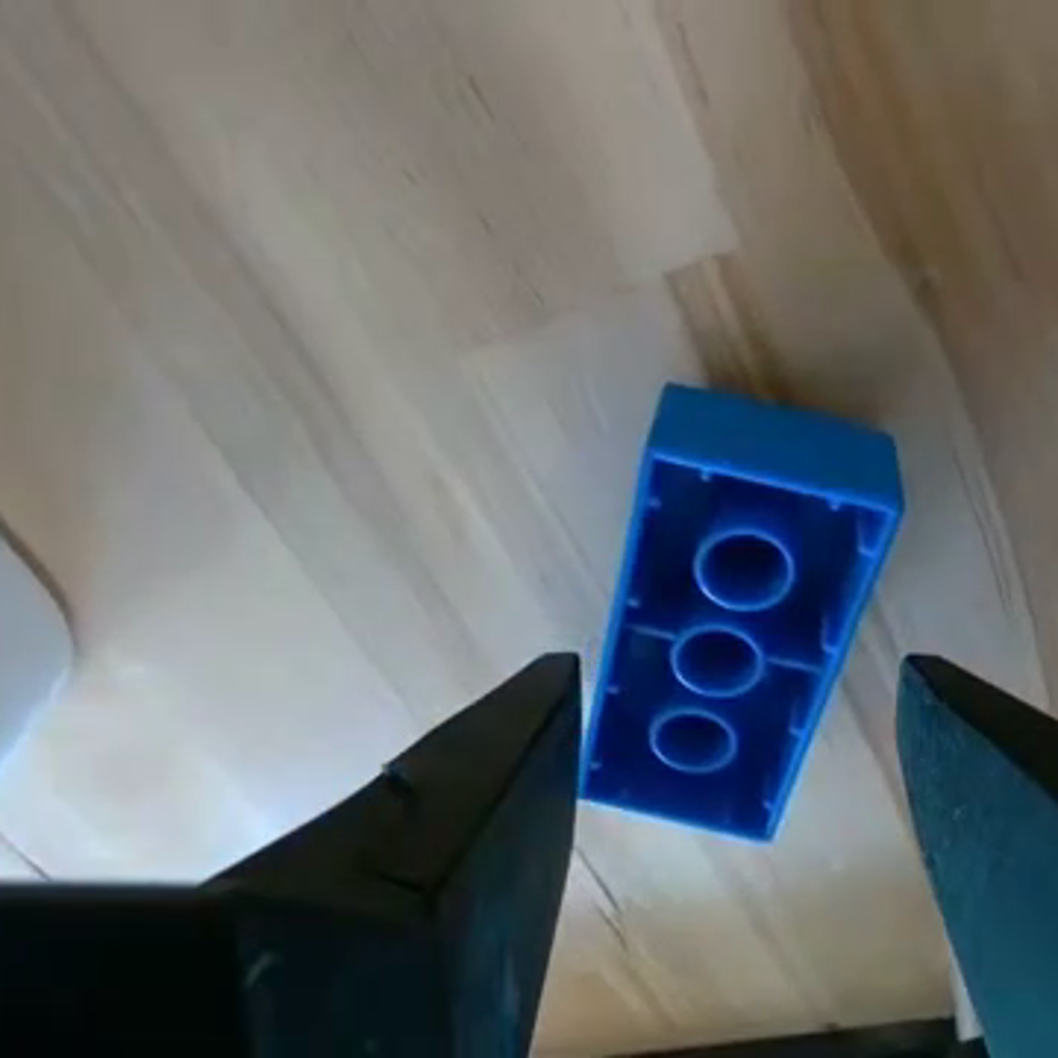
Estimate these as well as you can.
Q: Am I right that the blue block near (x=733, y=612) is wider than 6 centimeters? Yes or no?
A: no
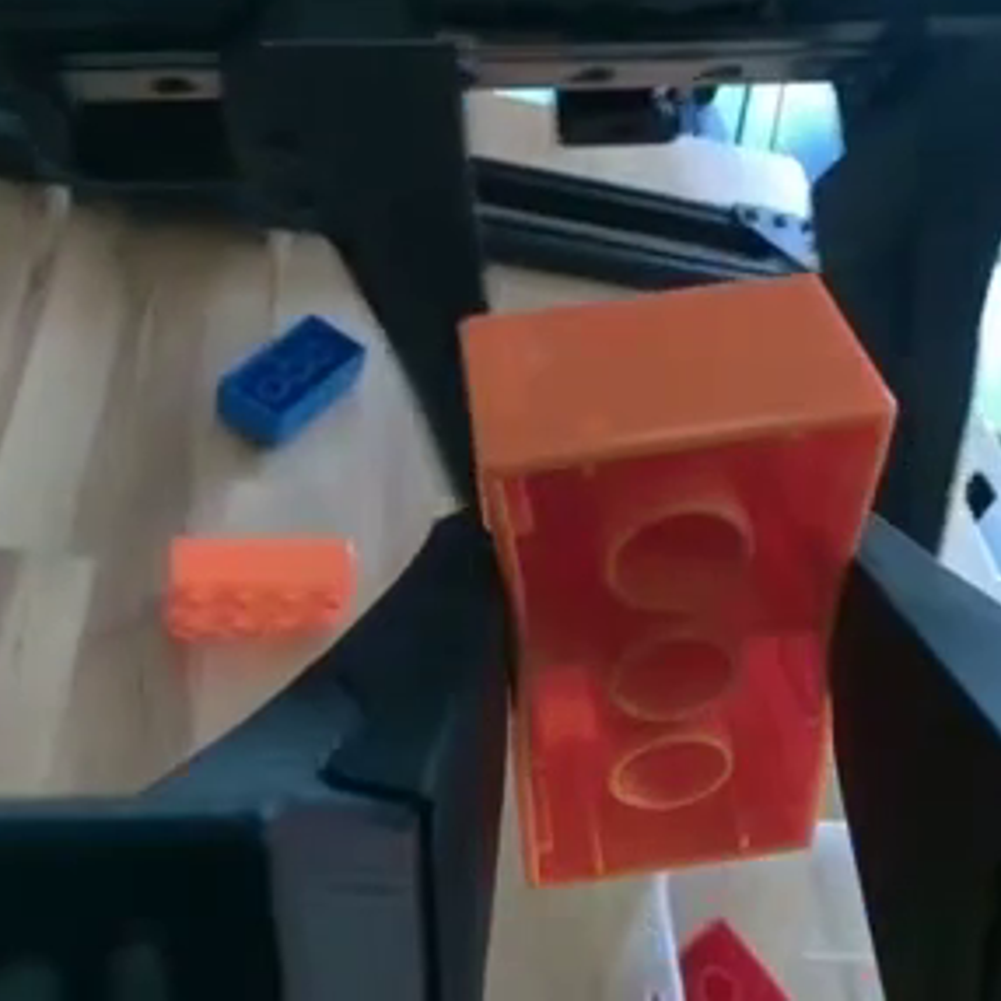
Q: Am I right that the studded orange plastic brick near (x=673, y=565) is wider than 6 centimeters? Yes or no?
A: no
